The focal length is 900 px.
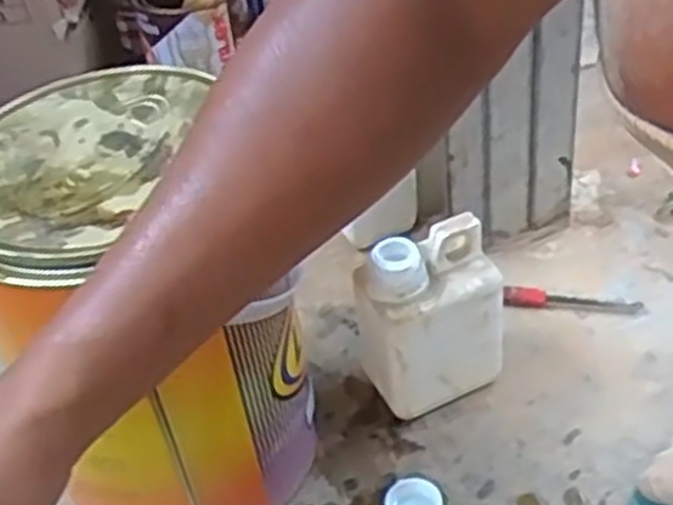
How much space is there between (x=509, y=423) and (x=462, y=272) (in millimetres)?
117

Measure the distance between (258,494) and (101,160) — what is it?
0.767 ft

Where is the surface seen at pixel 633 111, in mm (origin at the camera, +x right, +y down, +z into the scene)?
(98, -47, 295)

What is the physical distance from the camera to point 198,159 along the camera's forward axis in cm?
33.1

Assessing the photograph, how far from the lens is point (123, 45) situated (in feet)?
3.442

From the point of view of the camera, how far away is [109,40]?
3.418 feet

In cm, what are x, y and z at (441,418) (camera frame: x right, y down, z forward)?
(7.4, 11.6, 63.3)

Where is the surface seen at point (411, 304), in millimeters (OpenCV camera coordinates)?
(47, 32, 570)

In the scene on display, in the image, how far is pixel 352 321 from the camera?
2.330 feet

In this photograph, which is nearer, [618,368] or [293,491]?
[293,491]

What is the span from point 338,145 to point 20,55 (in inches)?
27.49

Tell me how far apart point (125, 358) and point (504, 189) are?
0.444 m

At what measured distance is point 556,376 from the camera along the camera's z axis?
64.7 centimetres

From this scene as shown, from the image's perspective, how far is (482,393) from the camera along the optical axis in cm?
64.1

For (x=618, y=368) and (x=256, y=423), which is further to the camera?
(x=618, y=368)

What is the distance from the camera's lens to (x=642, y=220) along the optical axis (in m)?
0.768

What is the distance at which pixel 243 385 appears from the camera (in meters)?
0.539

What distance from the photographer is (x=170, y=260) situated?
1.081 feet

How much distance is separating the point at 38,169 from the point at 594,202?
0.492 meters

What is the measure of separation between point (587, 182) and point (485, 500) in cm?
35.4
